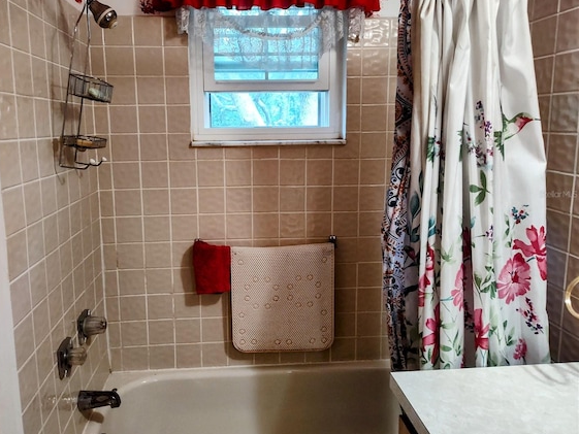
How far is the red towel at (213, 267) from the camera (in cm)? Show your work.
Edges: (203, 240), (203, 294)
Real size ≈ 23.2 cm
Apparent size = 294 - 240 = 54 px
Focal length ≈ 410 px
Depth = focal length × real size / apparent size = 410 × 23.2 / 54 = 176.1 cm
